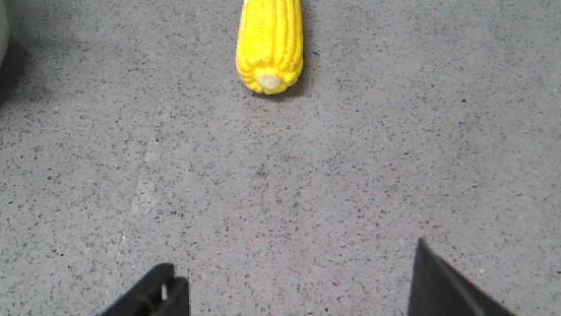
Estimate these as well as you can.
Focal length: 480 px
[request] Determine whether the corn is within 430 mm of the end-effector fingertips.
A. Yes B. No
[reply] A
